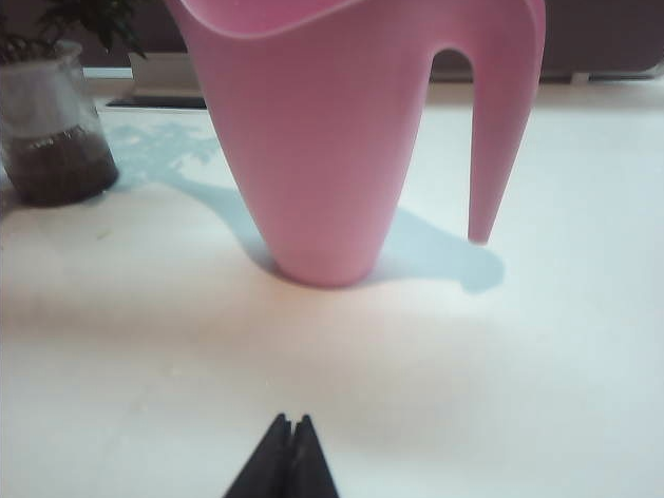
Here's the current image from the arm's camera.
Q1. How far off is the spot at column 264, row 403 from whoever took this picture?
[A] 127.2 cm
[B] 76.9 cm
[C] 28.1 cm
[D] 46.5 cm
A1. C

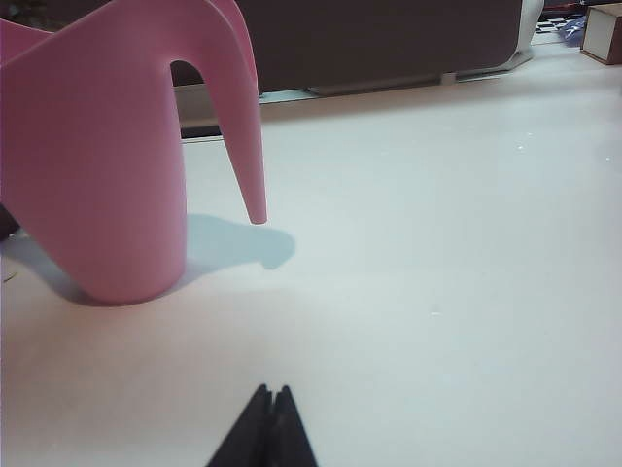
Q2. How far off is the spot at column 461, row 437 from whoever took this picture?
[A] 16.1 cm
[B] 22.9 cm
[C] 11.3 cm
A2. B

